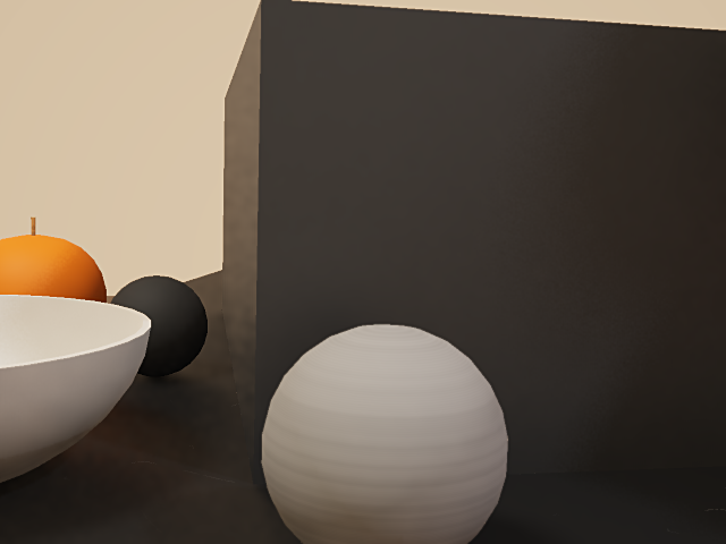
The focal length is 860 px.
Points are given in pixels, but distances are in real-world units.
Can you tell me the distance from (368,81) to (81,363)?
0.442ft

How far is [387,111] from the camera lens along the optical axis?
0.302 metres

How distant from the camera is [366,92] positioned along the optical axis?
0.984ft

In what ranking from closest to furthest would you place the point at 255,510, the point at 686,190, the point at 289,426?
the point at 289,426
the point at 255,510
the point at 686,190

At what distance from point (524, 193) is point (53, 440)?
0.603 feet

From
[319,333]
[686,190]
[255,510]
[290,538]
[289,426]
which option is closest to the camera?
[289,426]

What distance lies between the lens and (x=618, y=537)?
0.889ft

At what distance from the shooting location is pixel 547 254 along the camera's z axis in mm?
319

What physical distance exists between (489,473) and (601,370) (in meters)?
0.123

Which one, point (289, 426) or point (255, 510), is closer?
point (289, 426)

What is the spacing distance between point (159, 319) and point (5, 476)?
0.542 feet

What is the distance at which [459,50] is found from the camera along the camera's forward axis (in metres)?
0.305

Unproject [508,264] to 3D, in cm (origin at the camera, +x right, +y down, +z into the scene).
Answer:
(5.4, -0.3, 31.7)

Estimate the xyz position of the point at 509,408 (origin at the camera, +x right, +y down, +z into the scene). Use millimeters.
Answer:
(55, 52, 324)

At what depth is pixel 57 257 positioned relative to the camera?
1.517 ft

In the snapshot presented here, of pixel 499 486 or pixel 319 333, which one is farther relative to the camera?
pixel 319 333

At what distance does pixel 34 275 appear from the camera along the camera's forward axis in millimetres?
451

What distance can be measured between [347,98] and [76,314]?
16.5 cm

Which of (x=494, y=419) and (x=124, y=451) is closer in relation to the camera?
(x=494, y=419)

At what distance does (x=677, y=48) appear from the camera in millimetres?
320

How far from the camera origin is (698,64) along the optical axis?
32.2cm

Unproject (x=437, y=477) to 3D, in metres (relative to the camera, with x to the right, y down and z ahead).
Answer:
(0.018, 0.051, 0.211)

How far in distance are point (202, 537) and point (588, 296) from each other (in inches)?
6.48
